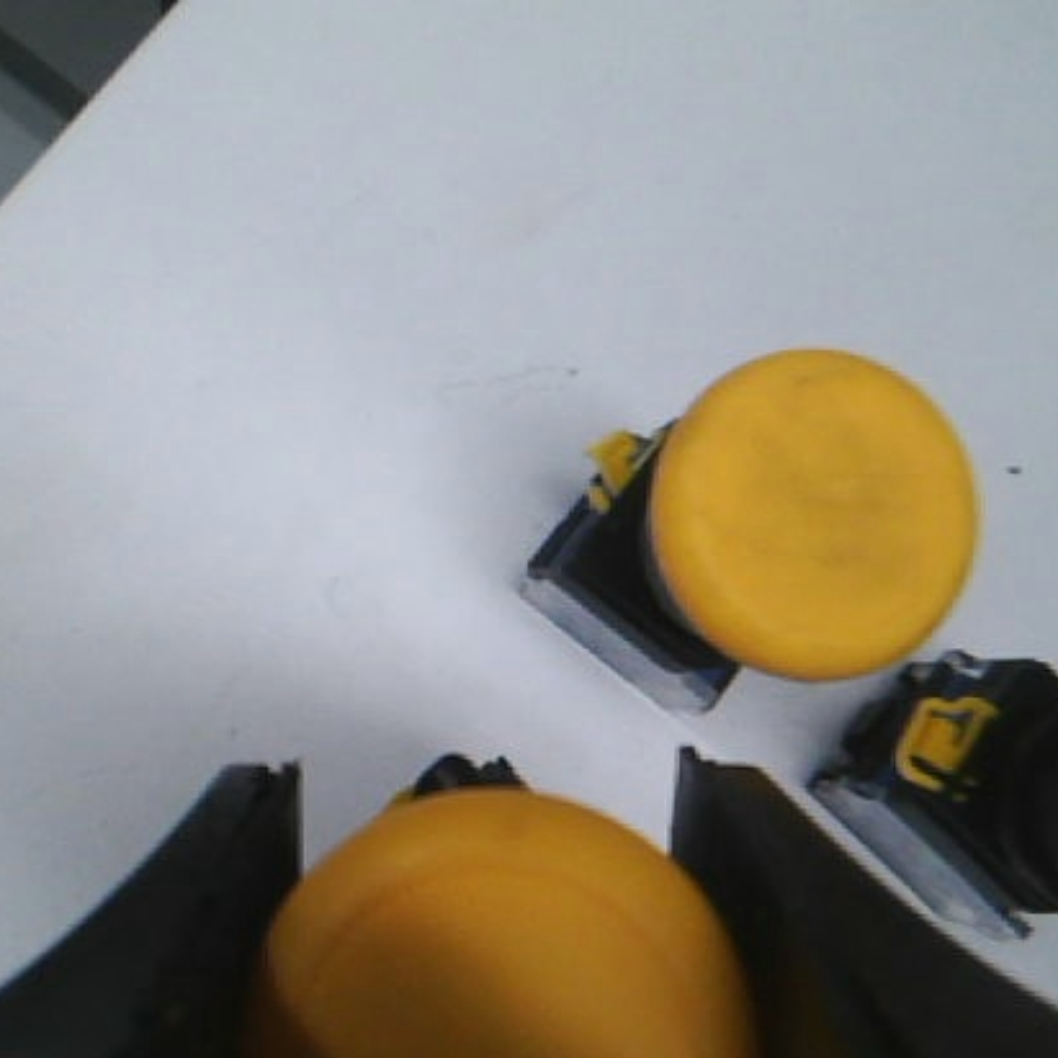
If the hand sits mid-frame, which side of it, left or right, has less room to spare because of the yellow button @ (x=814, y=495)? right
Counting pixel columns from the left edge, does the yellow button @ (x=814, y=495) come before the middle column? no
